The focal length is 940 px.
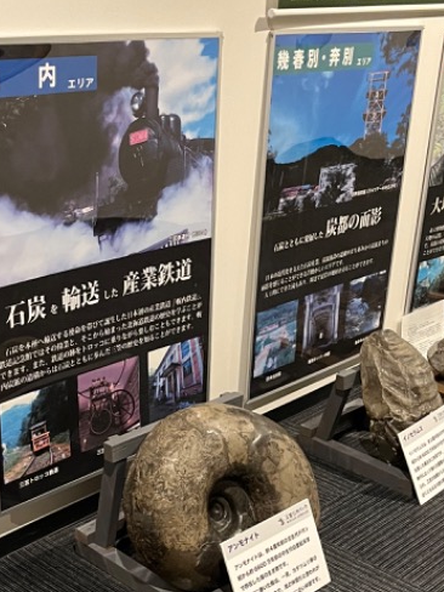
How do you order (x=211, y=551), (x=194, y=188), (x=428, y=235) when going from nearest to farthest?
(x=211, y=551), (x=194, y=188), (x=428, y=235)

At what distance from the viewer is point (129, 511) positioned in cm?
233

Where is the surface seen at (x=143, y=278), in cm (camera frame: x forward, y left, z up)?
(267, 22, 5)

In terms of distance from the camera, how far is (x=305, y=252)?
3.21 m

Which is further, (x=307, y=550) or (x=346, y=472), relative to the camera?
(x=346, y=472)

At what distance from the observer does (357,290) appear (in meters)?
3.53

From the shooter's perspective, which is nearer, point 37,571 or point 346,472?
point 37,571

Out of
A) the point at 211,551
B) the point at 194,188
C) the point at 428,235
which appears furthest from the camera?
the point at 428,235

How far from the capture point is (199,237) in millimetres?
2796

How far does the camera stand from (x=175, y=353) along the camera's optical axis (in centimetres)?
284

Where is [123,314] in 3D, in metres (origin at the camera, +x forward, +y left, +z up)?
(2.63, 0.27, -0.05)

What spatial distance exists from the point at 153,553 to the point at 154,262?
0.83m

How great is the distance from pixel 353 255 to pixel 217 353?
2.33 ft

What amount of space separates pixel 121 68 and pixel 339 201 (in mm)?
1100

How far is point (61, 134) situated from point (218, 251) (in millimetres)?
734

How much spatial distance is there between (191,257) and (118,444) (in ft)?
2.04

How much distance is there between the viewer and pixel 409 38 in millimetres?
3360

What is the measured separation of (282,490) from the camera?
2.41m

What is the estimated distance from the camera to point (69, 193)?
2.41m

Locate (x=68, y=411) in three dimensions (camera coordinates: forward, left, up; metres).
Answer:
(2.57, 0.42, -0.32)

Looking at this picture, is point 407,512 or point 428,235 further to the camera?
point 428,235

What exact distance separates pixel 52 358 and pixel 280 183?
0.99 metres

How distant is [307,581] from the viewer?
2.46 m
